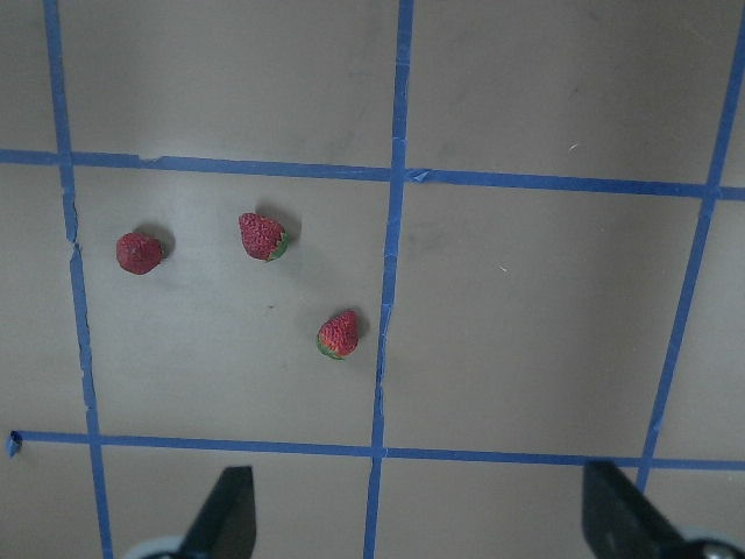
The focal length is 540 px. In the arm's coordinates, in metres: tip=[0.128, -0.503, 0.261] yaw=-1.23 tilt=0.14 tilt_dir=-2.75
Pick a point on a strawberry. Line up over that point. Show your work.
Strawberry: pixel (338, 338)
Where the gripper would land: (389, 273)
Gap right in the picture ≈ -0.041 m
Gap up in the picture ≈ -0.043 m
Picture right, in the arm's axes = (cos(yaw), sin(yaw)) = (cos(-1.23), sin(-1.23)) = (0.334, -0.942)
Picture up, in the arm's axes = (-sin(yaw), cos(yaw)) = (0.942, 0.334)
Move = gap right · picture right + gap up · picture up = -0.041 · (0.334, -0.942) + (-0.043) · (0.942, 0.334) = (-0.054, 0.024) m
New position = tip + move = (0.128, -0.503) + (-0.054, 0.024) = (0.074, -0.479) m
Distance to move = √((-0.054)² + 0.024²) = 0.059 m
Lined up already (within 0.02 m)? 0.059 ≥ 0.02, so no
